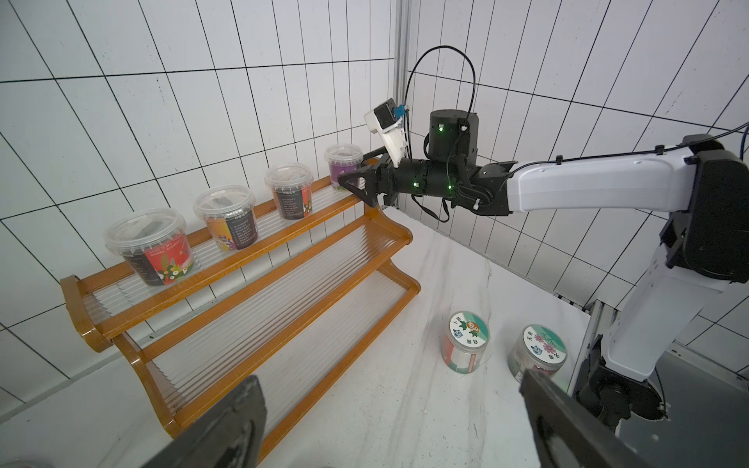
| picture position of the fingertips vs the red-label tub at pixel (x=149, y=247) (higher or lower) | lower |
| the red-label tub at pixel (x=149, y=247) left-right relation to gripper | left |
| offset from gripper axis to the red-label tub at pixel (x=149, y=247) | left 24.9 cm, down 4.6 cm |
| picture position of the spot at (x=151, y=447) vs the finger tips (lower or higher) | lower |
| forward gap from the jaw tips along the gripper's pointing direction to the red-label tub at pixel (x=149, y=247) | 17.7 cm |
